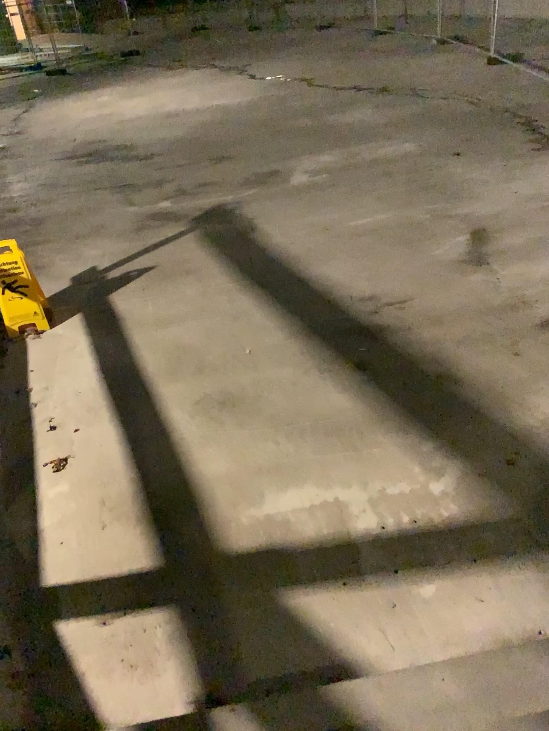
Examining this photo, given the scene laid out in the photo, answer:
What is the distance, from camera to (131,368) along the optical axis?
3.80 meters

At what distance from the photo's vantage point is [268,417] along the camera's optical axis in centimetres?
329

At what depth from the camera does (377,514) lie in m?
2.67

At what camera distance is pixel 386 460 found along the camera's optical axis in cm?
294

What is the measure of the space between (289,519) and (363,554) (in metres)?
0.38

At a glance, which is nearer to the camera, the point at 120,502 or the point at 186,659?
the point at 186,659

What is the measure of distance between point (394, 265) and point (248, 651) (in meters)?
3.13

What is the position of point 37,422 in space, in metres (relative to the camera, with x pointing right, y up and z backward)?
(-1.34, -0.37, -3.43)

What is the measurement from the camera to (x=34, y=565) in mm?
2627

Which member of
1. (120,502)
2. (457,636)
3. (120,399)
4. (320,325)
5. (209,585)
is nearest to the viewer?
(457,636)

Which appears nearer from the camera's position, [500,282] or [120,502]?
[120,502]

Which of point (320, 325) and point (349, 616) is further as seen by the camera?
point (320, 325)

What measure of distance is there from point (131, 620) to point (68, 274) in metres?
3.34

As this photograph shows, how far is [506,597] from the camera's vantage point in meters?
2.28

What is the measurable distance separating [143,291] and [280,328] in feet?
4.10

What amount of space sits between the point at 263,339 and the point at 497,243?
82.4 inches

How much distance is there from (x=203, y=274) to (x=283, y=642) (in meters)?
3.14

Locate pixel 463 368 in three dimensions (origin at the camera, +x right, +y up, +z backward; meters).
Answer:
(1.08, -0.06, -3.44)

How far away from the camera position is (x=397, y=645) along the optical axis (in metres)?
2.15

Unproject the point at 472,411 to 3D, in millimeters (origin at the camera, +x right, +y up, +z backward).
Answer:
(1030, -278, -3143)

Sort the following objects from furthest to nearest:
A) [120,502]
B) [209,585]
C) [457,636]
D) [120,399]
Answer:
[120,399] → [120,502] → [209,585] → [457,636]

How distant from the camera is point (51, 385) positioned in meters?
3.73

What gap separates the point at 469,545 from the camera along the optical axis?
2492 mm
